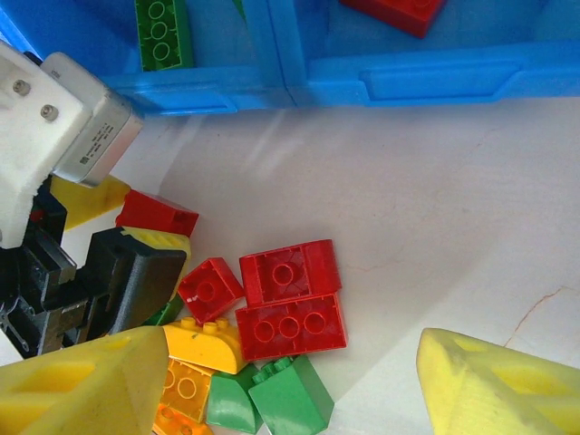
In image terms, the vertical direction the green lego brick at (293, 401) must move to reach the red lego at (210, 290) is up.
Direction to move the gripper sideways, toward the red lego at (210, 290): left.
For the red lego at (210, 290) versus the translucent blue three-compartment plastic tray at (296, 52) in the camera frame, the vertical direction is down.
